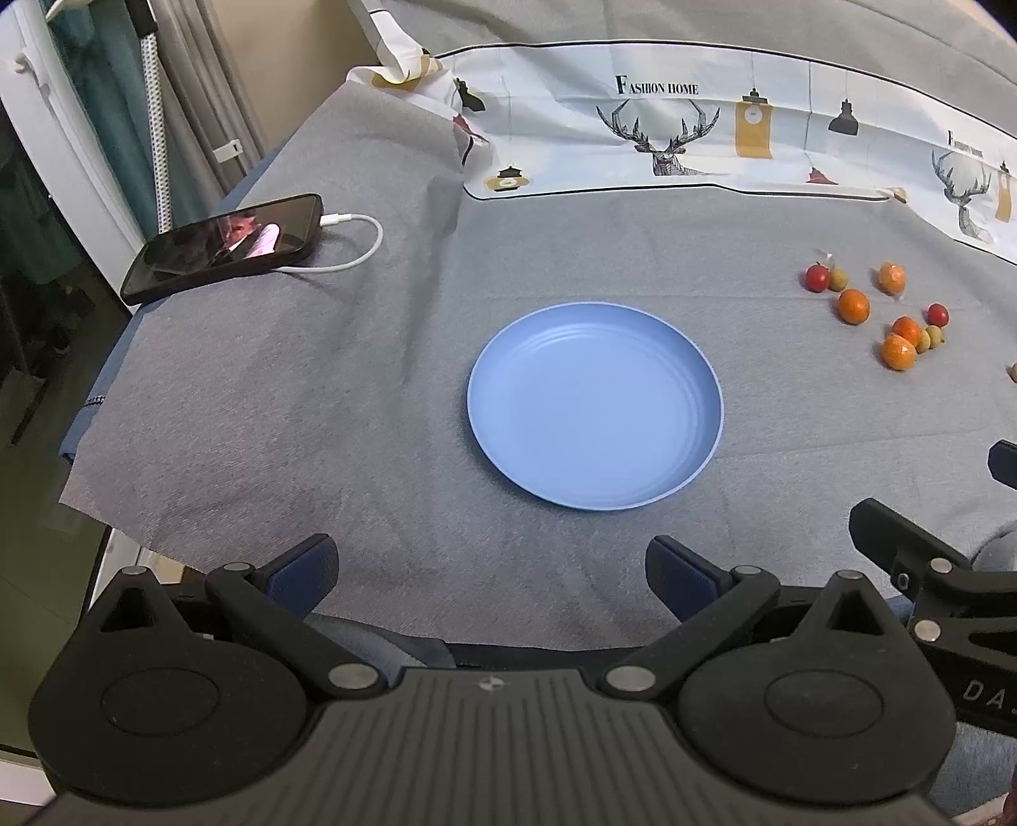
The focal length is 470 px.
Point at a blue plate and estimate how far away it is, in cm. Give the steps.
Position in the image: (591, 403)
Endpoints: (467, 406), (723, 406)
Size in the image = 723 - 467 = 256 px
Real size ~ 19.7 cm
Depth = focal length * real size / size in the image = 470 * 19.7 / 256 = 36.2 cm
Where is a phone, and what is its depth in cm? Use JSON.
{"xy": [259, 239], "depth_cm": 28.0}
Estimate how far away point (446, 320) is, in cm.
43.6
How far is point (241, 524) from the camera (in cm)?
21.4
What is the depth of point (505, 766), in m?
0.044
